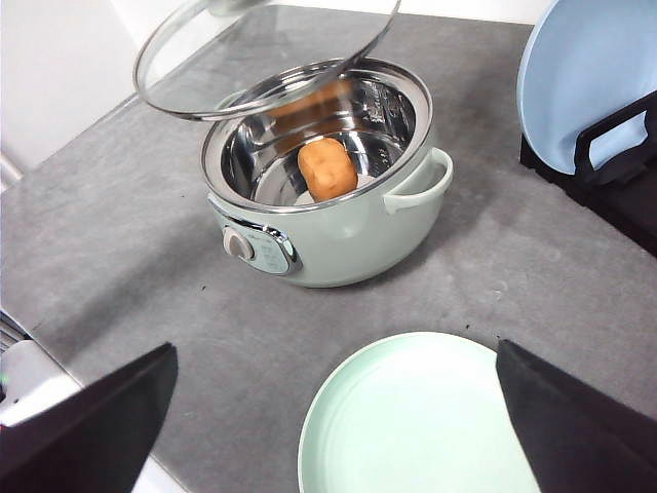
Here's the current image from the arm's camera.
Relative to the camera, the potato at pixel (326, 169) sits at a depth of 0.48 metres.
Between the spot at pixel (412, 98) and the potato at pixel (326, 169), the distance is 0.11 metres.
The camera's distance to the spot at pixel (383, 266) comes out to 0.46 metres.
